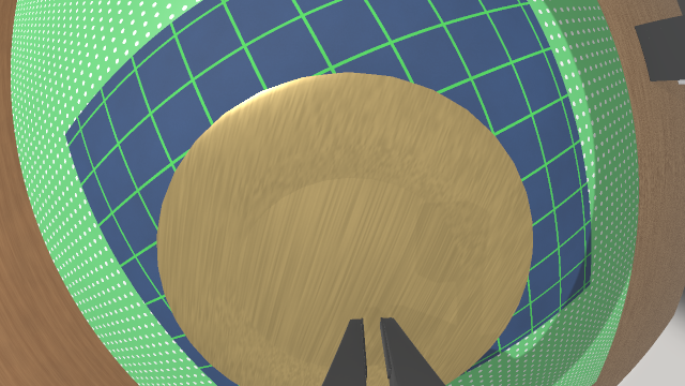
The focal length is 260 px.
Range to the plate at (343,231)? 12.7 centimeters or so.
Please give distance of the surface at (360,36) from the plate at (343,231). They're about 9.5 centimeters apart.
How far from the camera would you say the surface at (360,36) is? Roughly 11.2 centimeters from the viewpoint.
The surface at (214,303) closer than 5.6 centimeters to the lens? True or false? False
